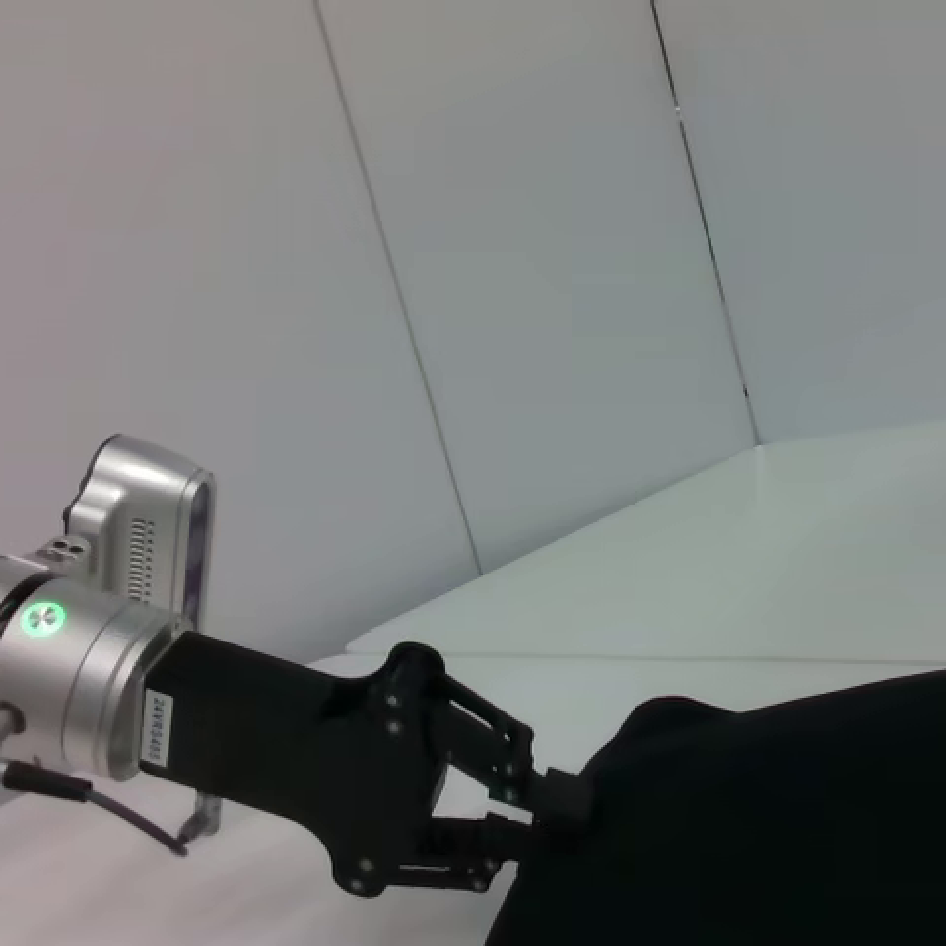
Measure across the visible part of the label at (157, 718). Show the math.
Real size: about 2.4 cm
Edge pixels: (154, 763), (159, 692)
Size in pixels = sqrt((159 - 154)^2 + (763 - 692)^2) = 71 px
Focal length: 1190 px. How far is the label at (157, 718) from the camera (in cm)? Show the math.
Distance = focal length * real size / size in pixels = 1190 * 2.4 / 71 = 40.2 cm
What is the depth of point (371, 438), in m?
1.010
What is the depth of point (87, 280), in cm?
86.6
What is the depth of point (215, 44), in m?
0.930
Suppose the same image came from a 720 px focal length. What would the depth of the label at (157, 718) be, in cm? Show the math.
Distance = focal length * real size / size in pixels = 720 * 2.4 / 71 = 24.3 cm
